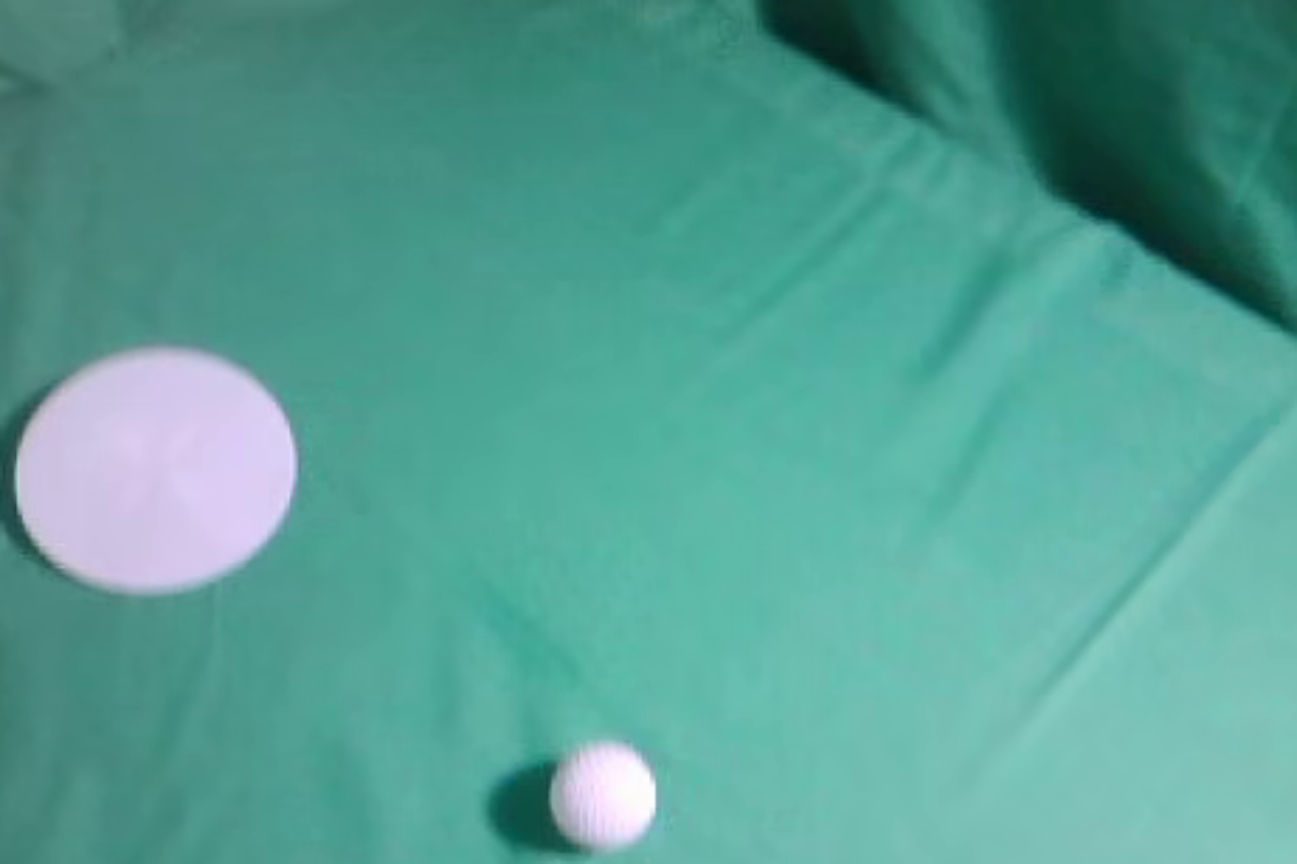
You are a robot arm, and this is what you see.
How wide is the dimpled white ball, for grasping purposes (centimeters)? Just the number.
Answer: 3.8
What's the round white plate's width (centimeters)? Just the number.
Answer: 12.5
